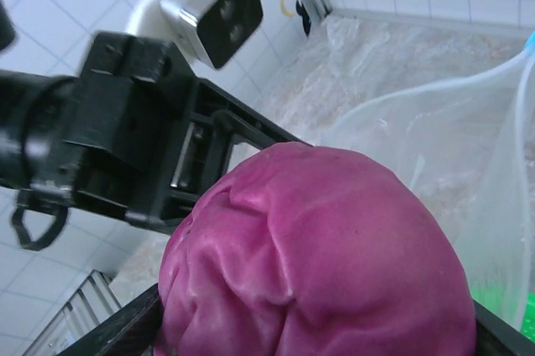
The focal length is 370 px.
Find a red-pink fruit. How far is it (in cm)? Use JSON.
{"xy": [311, 276], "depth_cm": 6.6}
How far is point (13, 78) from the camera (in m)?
0.157
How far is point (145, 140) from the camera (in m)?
0.139
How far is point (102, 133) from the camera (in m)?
0.120
